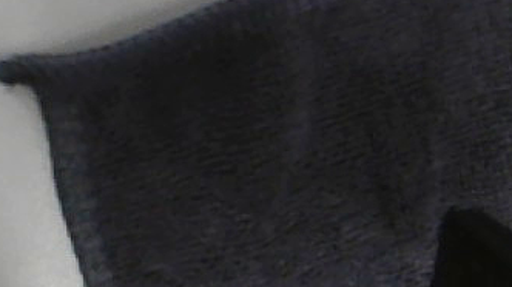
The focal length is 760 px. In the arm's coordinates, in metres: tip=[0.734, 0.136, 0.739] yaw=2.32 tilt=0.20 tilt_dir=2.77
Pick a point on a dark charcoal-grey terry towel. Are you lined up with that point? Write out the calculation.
Dark charcoal-grey terry towel: pixel (262, 156)
Going straight down, the gripper lands at: (162, 241)
Offset right in the image: about 0.017 m
Offset up in the image: about 0.014 m
Image right, in the arm's axes = (cos(yaw), sin(yaw)) = (cos(2.32), sin(2.32)) = (-0.681, 0.732)
Image up, in the arm's axes = (-sin(yaw), cos(yaw)) = (-0.732, -0.681)
Move = offset right * image right + offset up * image up = 0.017 * (-0.681, 0.732) + 0.014 * (-0.732, -0.681) = (-0.022, 0.003) m
New position = tip + move = (0.734, 0.136) + (-0.022, 0.003) = (0.712, 0.139) m
Length of the move = sqrt((-0.022)^2 + 0.003^2) = 0.022 m
Lined up (within 0.02 m)? 0.022 >= 0.02, so no
